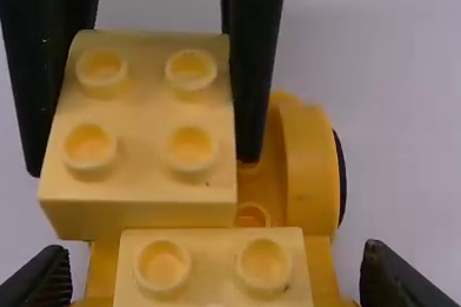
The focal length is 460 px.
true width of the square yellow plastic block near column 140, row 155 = 3.2 cm.
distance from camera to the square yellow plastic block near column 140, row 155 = 7.7 cm.
